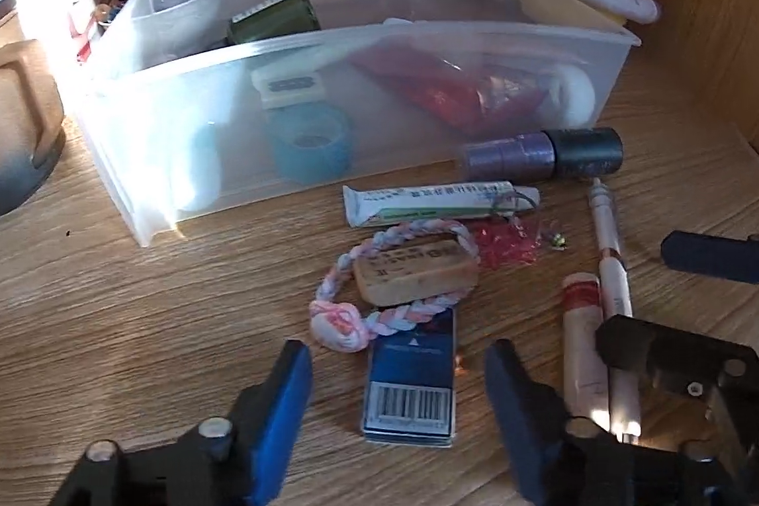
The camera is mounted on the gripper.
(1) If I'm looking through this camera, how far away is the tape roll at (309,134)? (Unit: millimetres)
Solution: 153 millimetres
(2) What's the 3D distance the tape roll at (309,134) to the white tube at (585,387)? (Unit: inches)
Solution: 5.4 inches
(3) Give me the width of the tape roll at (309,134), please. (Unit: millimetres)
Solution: 32 millimetres
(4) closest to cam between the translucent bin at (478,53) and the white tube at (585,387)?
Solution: The white tube
